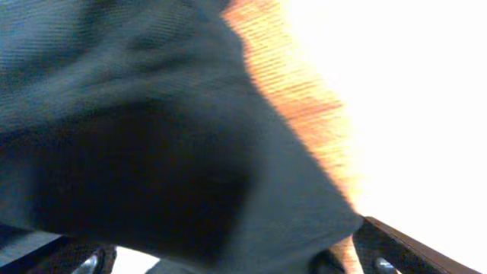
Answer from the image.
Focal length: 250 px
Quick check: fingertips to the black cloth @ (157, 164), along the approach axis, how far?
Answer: 3.5 centimetres
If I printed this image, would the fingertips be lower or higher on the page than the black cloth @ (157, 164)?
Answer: lower
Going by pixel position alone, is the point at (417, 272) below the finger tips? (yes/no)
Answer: yes
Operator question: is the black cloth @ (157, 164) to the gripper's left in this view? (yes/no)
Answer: yes
